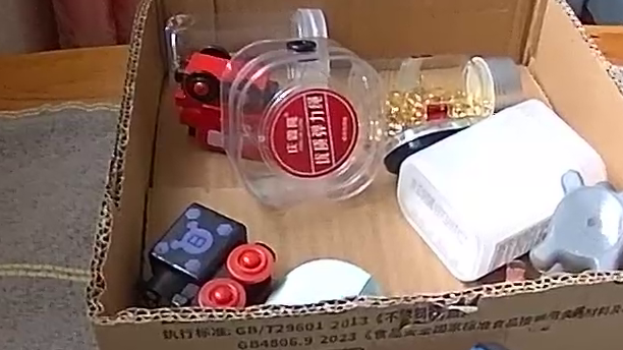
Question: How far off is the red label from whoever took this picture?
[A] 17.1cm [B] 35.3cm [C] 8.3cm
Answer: B

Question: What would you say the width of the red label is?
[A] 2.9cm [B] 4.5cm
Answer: B

